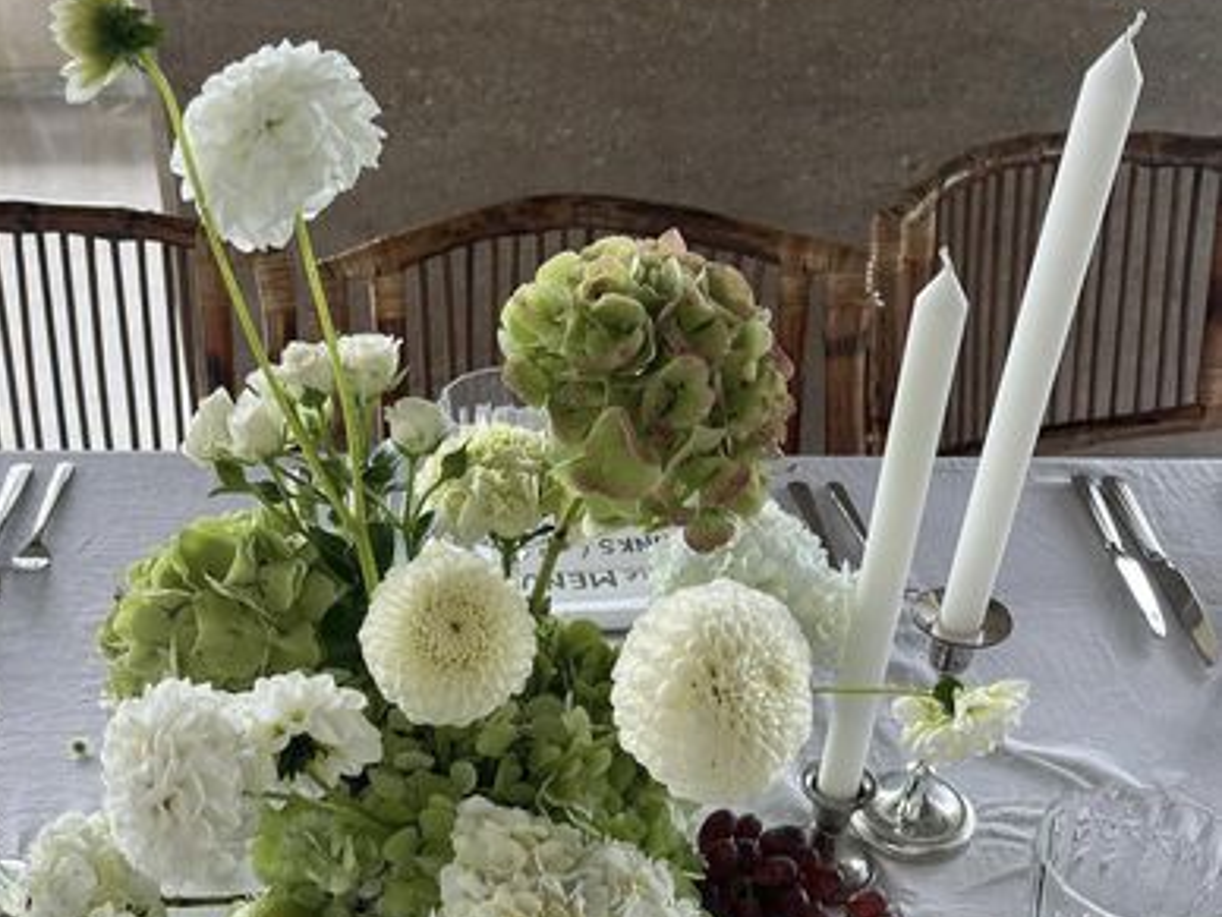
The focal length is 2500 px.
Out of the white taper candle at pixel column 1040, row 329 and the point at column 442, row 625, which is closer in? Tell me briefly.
Going with the point at column 442, row 625.

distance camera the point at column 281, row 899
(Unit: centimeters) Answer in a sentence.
It's roughly 93.4 centimeters from the lens.

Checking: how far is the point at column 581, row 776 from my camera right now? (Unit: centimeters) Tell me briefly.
Depth: 88.7 centimeters.

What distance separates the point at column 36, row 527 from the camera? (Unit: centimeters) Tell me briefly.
Somewhere near 128.1 centimeters.

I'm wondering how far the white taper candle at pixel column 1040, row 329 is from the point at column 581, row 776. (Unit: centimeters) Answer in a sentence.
It comes to 27.6 centimeters.

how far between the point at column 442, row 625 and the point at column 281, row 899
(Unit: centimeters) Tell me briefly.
16.1 centimeters or so.

